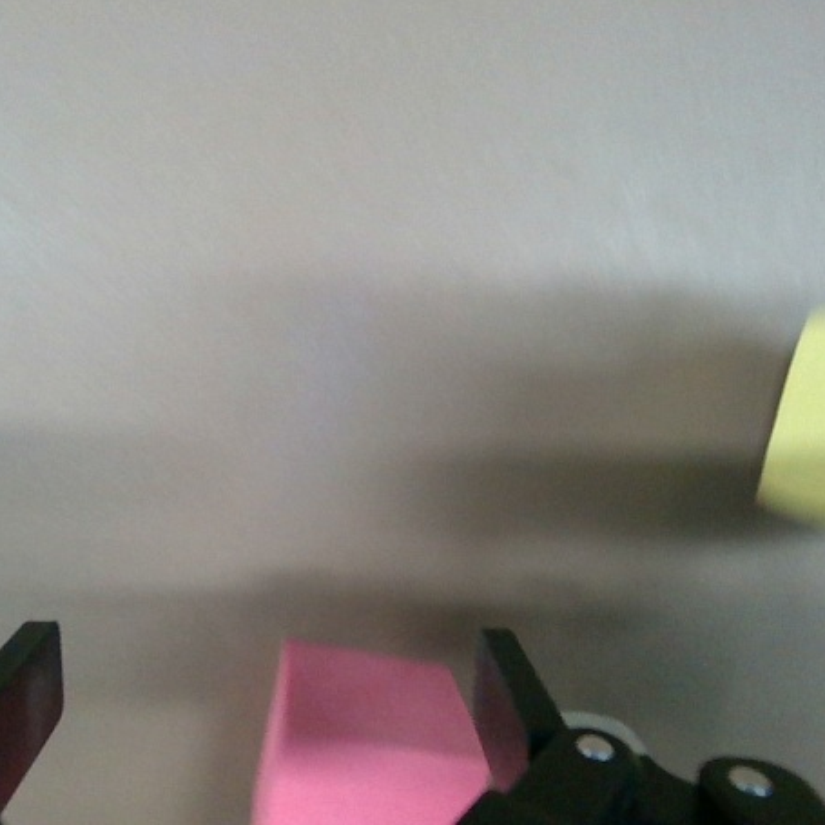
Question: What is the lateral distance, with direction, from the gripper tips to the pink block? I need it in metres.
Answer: right: 0.026 m

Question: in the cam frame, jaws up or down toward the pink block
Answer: down

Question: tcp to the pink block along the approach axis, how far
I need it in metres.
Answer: 0.025 m

